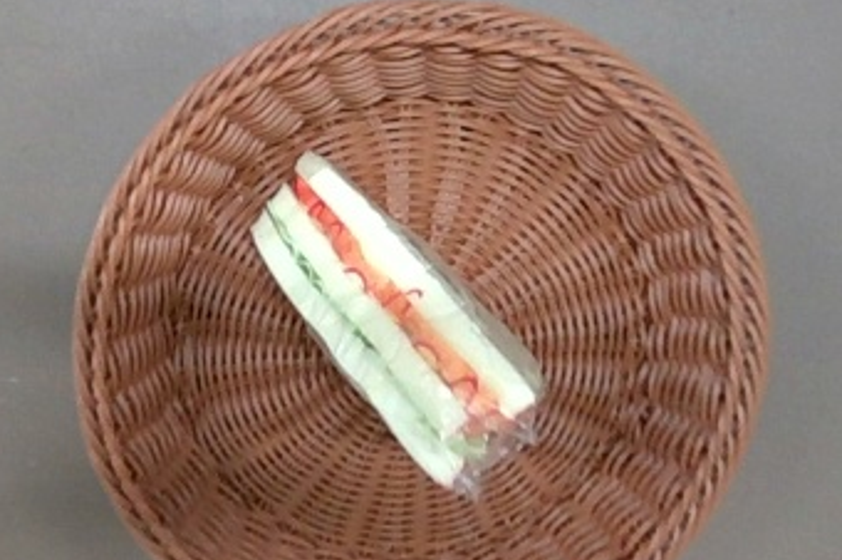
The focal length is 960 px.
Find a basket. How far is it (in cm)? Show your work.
Pixel: (553, 174)
Opposite edges: (78, 335), (766, 335)
Apparent span = 766 − 78 = 688 px
Actual span ≈ 28.8 cm
Depth = focal length × actual span ÷ apparent span = 960 × 28.8 ÷ 688 = 40.2 cm
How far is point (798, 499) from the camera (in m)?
0.477
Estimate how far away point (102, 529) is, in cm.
48.8
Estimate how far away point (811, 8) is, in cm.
41.8
